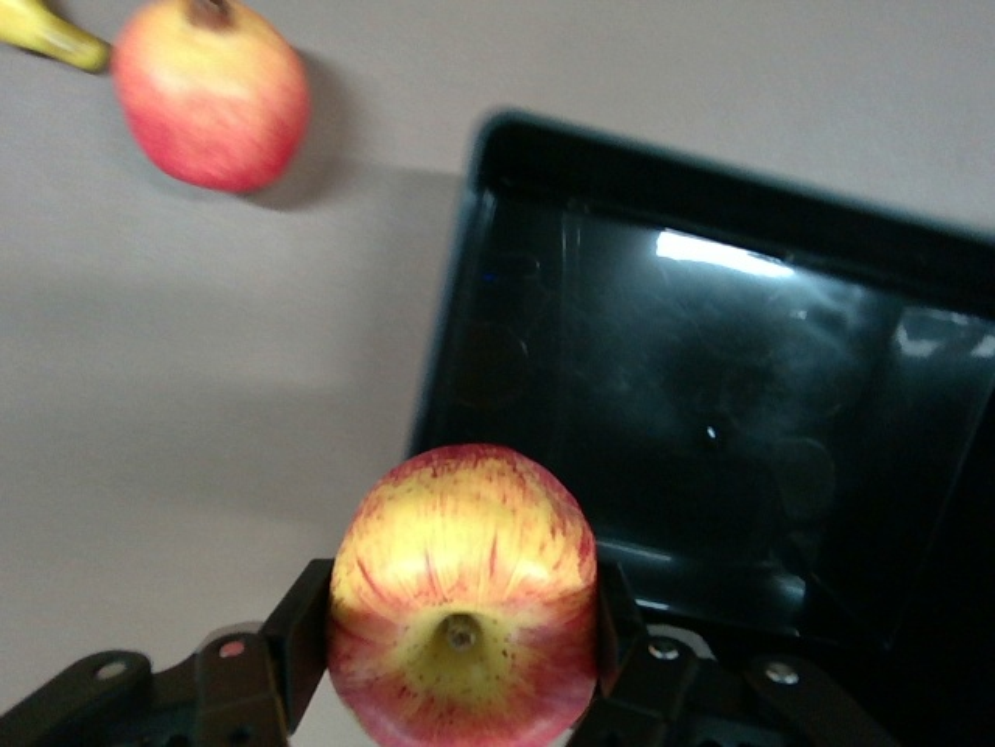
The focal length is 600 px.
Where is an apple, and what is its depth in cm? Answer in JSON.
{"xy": [464, 610], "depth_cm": 13.0}
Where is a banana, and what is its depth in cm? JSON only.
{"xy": [39, 38], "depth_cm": 28.2}
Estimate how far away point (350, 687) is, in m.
0.133
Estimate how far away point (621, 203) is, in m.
0.309
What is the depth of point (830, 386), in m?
0.337
